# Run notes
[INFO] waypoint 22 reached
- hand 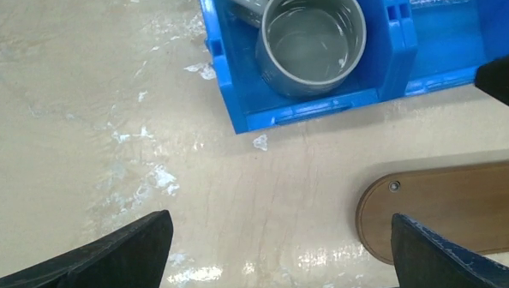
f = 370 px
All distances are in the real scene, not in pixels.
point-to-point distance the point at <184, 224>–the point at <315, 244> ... 145 mm
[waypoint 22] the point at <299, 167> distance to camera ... 405 mm
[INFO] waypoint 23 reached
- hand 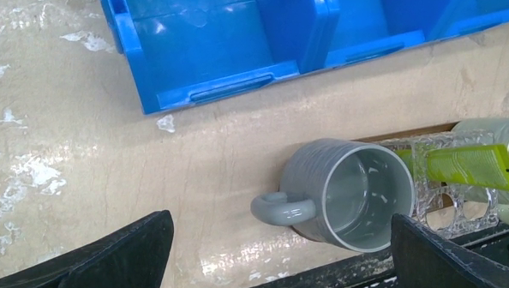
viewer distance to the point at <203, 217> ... 372 mm
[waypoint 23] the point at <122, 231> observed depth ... 121 mm
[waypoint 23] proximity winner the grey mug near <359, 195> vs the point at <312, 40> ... the point at <312, 40>
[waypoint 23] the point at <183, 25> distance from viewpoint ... 367 mm
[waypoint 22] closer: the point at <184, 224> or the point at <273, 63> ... the point at <273, 63>
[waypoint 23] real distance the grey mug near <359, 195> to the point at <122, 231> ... 297 mm
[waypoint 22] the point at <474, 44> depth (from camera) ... 395 mm
